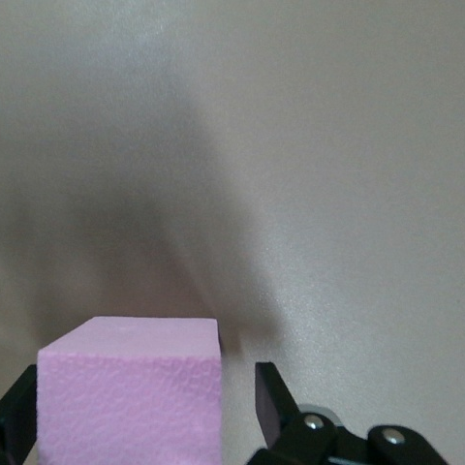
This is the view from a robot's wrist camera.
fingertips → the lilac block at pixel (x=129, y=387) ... 60 millimeters.
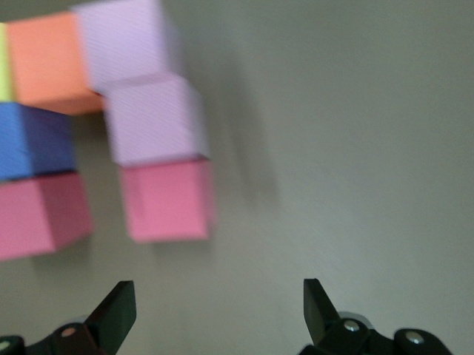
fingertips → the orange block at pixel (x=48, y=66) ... 208 millimeters.
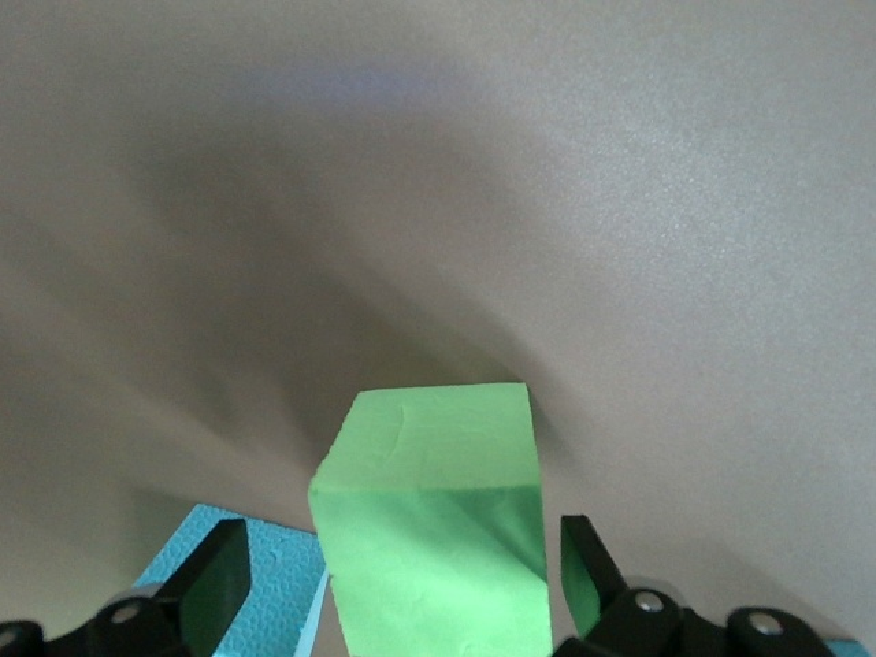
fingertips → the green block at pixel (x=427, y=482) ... 46 millimeters.
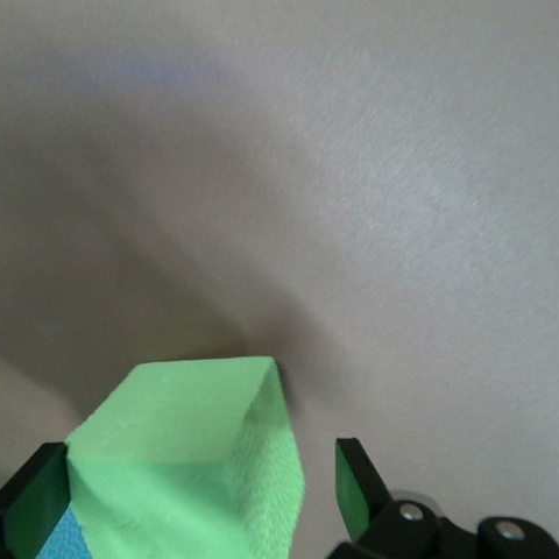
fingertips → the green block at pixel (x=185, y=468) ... 42 millimeters.
